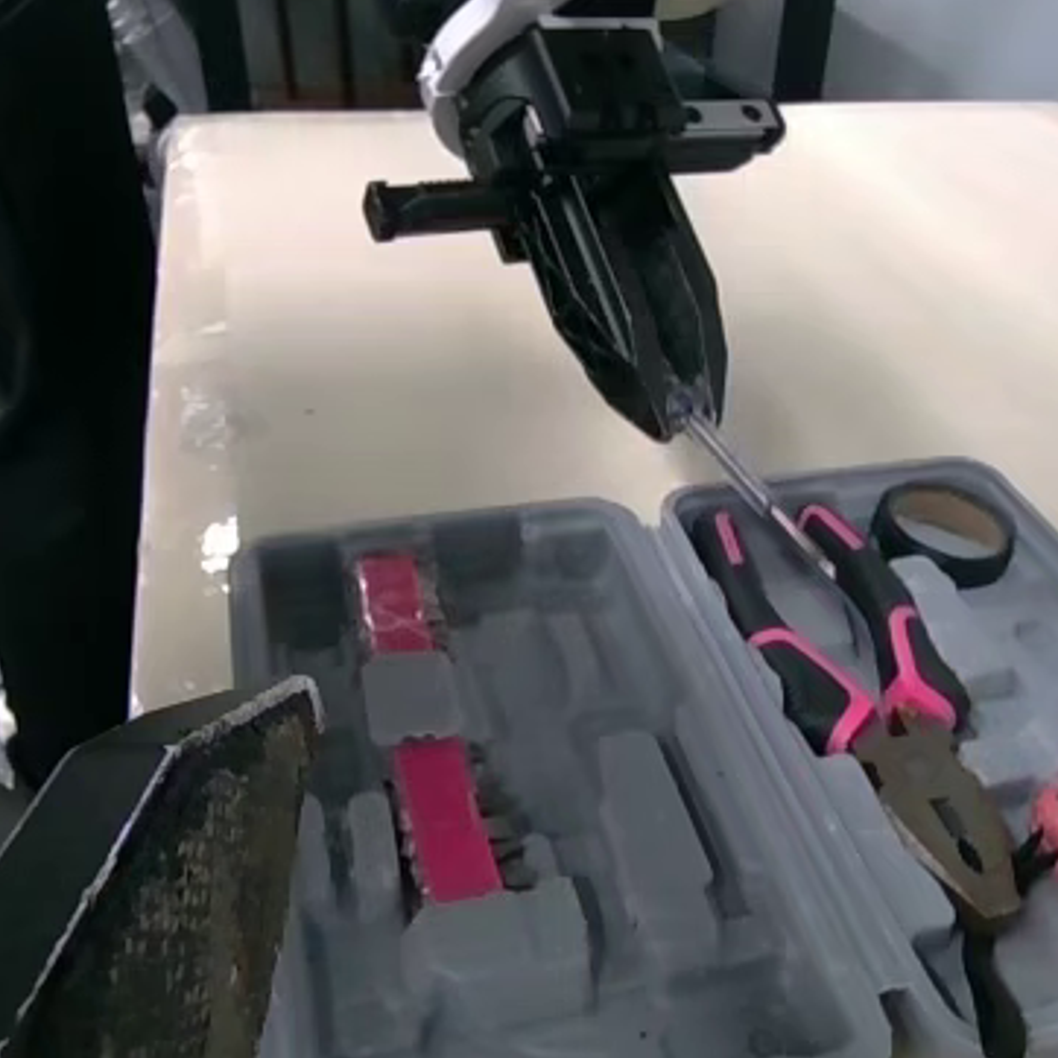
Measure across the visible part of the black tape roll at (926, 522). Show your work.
Actual span ~ 4.3 cm
Edges: (880, 502), (1010, 561)
Span in pixels = sqrt((1010 - 880)**2 + (561 - 502)**2) = 143 px
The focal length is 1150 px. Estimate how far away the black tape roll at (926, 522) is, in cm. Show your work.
Distance = focal length * actual span / span in pixels = 1150 * 4.3 / 143 = 34.6 cm
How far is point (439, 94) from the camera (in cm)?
29.4
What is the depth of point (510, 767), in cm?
28.0
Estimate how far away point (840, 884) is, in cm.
24.5
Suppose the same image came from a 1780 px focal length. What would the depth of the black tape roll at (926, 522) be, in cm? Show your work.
Distance = focal length * actual span / span in pixels = 1780 * 4.3 / 143 = 53.5 cm
